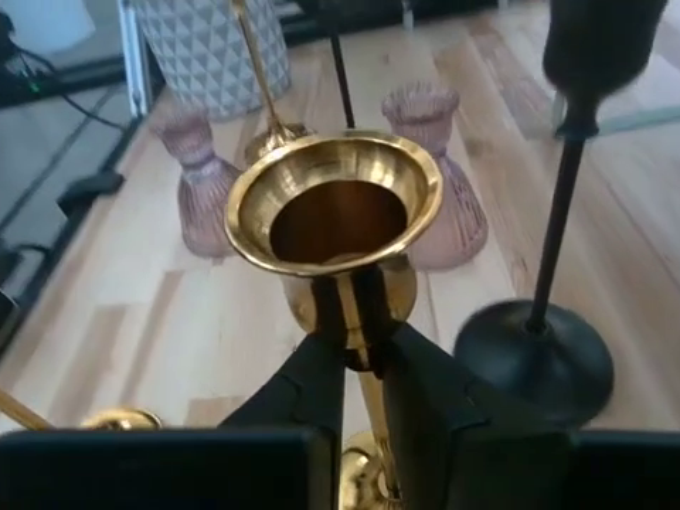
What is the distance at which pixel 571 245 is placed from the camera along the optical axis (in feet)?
0.876

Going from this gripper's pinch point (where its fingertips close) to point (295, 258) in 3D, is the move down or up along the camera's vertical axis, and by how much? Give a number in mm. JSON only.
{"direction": "up", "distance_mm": 18}

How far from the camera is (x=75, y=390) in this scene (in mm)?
256

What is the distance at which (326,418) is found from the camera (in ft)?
0.202

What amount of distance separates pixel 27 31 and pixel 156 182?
40.5cm

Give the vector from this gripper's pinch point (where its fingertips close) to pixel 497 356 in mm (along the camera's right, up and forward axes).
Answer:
(66, -27, 103)

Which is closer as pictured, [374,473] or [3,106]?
[374,473]

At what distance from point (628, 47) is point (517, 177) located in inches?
8.40

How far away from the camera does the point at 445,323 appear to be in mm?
245

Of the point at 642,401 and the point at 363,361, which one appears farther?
the point at 642,401

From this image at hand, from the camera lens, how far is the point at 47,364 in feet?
0.898

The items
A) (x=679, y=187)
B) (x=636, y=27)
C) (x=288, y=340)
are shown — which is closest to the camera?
(x=636, y=27)

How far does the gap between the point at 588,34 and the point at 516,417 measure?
96 millimetres

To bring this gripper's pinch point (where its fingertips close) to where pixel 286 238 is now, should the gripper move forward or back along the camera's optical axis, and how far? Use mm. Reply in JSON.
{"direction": "back", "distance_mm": 19}

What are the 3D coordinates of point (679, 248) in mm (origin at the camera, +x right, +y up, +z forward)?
(181, 3, 252)

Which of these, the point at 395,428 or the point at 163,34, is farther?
the point at 163,34

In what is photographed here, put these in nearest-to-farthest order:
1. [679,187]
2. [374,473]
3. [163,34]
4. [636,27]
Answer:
[636,27]
[374,473]
[679,187]
[163,34]

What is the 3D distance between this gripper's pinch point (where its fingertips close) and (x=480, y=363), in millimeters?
124

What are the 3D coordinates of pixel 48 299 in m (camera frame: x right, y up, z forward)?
(-0.208, -0.032, 0.317)

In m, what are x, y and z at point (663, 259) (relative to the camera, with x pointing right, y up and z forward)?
(0.170, -0.003, 0.249)

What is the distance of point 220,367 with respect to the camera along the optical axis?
251 millimetres

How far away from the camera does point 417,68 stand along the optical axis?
0.464 meters

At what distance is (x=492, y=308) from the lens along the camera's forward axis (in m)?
0.234

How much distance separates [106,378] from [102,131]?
14.28 inches

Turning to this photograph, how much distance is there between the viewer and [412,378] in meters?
0.074

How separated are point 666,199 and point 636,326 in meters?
0.100

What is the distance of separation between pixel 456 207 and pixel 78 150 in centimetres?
42.7
